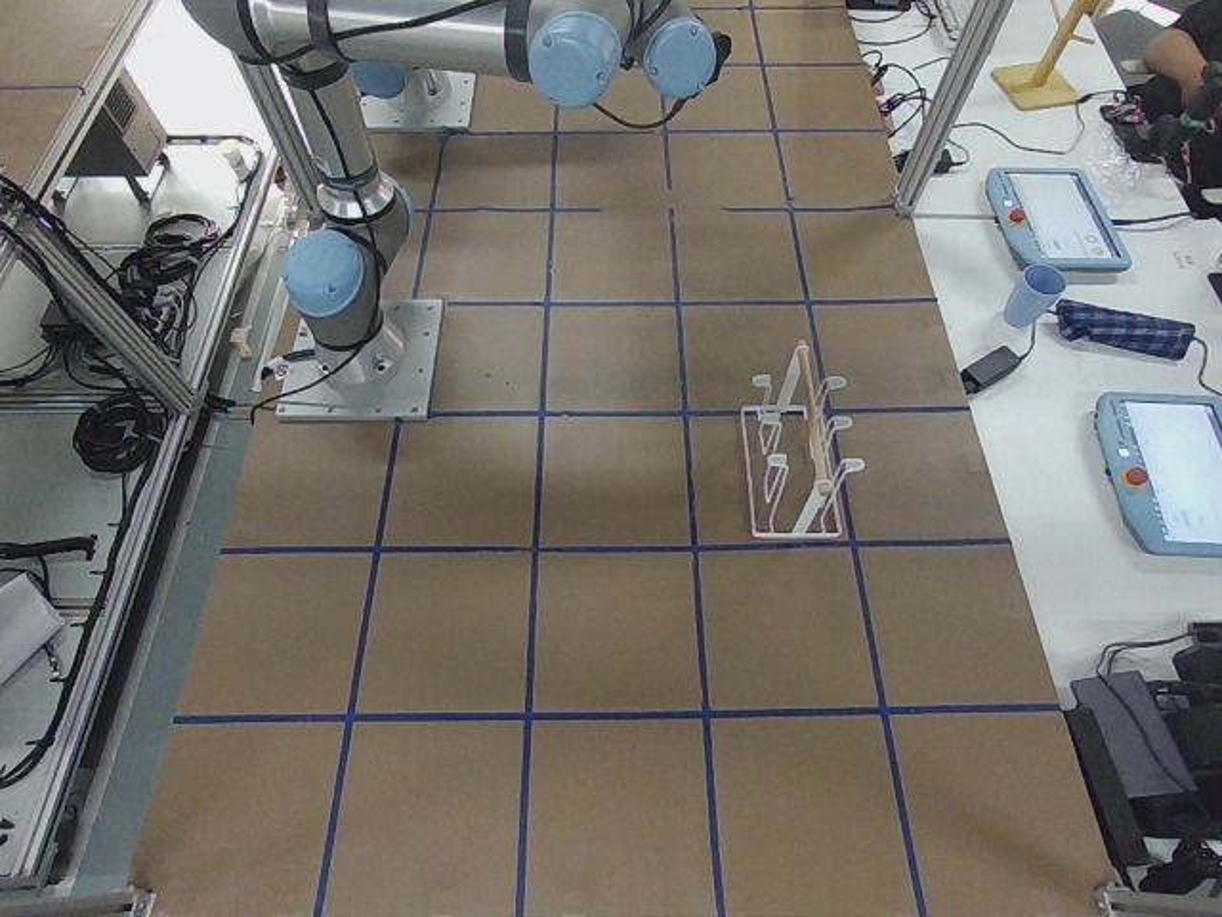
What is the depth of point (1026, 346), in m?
1.339
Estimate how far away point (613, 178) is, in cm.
146.5
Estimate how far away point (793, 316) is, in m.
1.282
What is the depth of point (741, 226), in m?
1.397
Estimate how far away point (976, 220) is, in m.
1.509
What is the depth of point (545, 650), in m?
0.989
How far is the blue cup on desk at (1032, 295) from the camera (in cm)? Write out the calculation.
Actual size ~ 12.7 cm
Endpoints: (1009, 322), (1055, 268)
Size in the image = sqrt((1055 - 1009)**2 + (322 - 268)**2) = 71 px
Focal length ~ 700 px
Distance from the camera = focal length * actual size / size in the image = 700 * 12.7 / 71 = 125.2 cm
